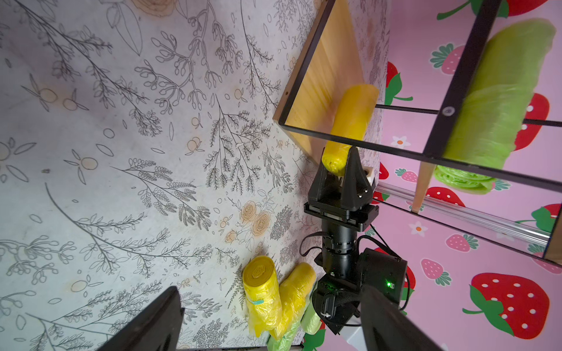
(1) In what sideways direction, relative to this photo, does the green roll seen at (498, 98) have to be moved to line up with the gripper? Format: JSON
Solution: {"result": "left"}
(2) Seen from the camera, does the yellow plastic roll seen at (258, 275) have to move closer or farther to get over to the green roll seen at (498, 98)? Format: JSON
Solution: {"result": "closer"}
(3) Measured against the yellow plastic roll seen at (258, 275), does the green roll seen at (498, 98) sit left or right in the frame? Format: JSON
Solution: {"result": "right"}
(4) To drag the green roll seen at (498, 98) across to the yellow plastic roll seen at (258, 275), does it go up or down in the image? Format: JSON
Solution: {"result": "down"}
